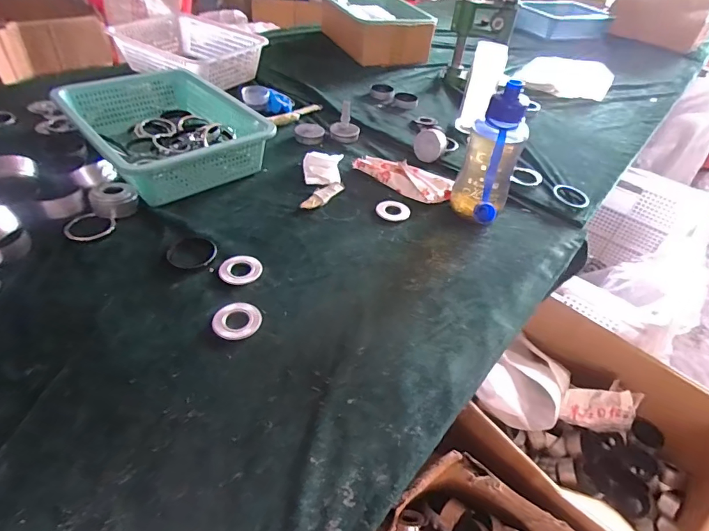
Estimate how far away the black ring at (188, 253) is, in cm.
61.8
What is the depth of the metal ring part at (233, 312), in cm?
53.4
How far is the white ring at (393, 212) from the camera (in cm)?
74.1
